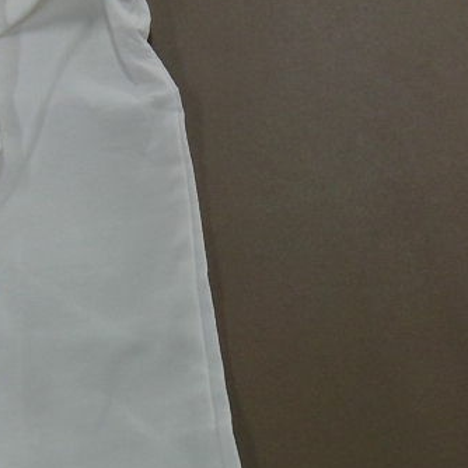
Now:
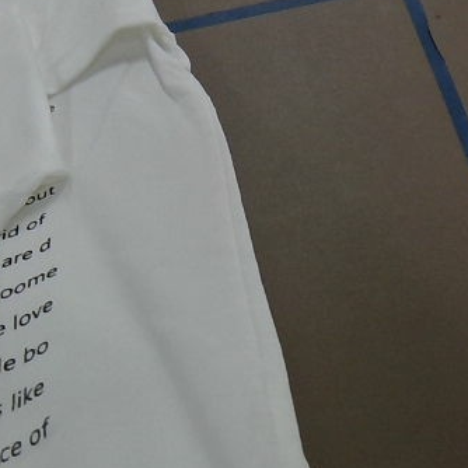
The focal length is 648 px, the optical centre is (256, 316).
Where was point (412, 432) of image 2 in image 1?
out of view
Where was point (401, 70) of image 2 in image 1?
[444, 21]
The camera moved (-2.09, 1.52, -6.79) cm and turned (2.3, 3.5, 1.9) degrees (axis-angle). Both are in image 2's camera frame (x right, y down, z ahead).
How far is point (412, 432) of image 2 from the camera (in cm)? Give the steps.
Match in image 1: out of view, so can't triangulate
Estimated depth ~ 32.7 cm
